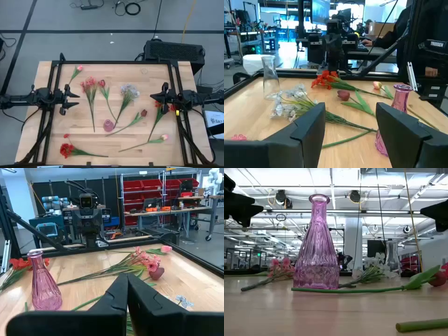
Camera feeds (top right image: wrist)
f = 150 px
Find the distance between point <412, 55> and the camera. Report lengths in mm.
735
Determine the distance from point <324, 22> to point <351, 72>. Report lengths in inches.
30.7
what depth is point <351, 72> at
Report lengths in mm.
806
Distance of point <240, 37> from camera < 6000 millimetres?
Yes.
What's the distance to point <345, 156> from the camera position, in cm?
30.8
